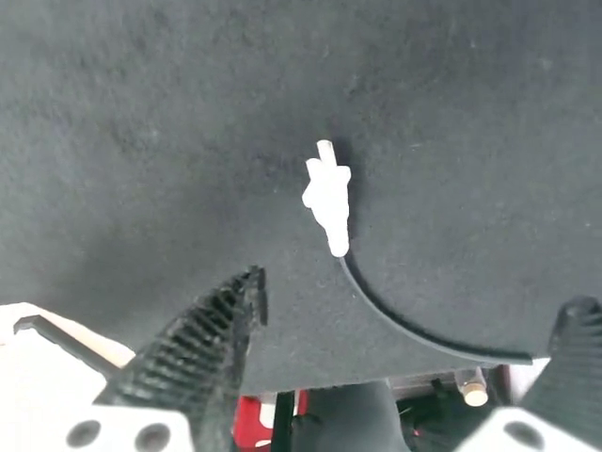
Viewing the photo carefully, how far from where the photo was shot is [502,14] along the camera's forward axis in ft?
0.47

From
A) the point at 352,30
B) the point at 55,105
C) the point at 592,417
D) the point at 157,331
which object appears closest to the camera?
the point at 592,417

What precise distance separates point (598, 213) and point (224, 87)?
6.27 inches

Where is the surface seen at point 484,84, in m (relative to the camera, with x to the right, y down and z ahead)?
(0.068, -0.049, 0.155)

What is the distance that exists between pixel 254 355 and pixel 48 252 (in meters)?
0.12

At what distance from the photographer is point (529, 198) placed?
175 millimetres

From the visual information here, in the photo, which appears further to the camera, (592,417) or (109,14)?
(109,14)

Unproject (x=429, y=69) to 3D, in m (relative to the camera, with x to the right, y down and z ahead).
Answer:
(0.048, -0.055, 0.155)

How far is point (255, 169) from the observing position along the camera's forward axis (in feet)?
0.59

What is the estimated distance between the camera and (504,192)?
175 millimetres

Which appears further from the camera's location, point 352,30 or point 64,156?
point 64,156

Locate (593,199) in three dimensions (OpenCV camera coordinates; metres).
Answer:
(0.120, -0.009, 0.172)

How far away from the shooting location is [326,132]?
170 mm

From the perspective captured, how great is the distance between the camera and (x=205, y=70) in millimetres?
163

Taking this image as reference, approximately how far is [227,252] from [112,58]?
0.09m

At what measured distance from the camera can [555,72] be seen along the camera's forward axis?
5.95 inches

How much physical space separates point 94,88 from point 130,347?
0.14 m

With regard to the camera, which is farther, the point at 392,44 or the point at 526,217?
the point at 526,217

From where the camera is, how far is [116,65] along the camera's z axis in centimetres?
16.5

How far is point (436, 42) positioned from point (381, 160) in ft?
0.15

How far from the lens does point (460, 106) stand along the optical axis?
0.525ft

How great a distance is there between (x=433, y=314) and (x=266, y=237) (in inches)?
3.53

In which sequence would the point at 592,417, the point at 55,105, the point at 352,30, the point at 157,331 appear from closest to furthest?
the point at 592,417 → the point at 352,30 → the point at 55,105 → the point at 157,331
